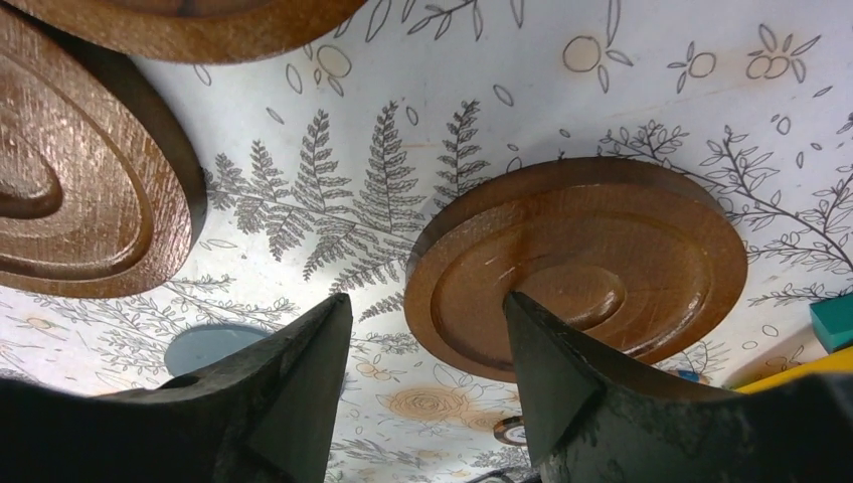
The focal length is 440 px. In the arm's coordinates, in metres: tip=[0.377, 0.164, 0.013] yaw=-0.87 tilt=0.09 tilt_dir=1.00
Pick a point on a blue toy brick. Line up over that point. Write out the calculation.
Blue toy brick: pixel (830, 311)
Going straight down, the gripper lands at: (428, 300)
Error right in the image ≈ 0.145 m
Error up in the image ≈ -0.008 m
Image right, in the arm's axes = (cos(yaw), sin(yaw)) = (cos(-0.87), sin(-0.87)) = (0.645, -0.764)
Image up, in the arm's axes = (-sin(yaw), cos(yaw)) = (0.764, 0.645)
Move = error right × image right + error up × image up = 0.145 × (0.645, -0.764) + (-0.008) × (0.764, 0.645) = (0.087, -0.116) m
Goal = tip + move = (0.377, 0.164) + (0.087, -0.116) = (0.464, 0.048) m
Distance to move = √(0.087² + (-0.116)²) = 0.145 m
Lined up already (within 0.02 m)? 0.145 ≥ 0.02, so no
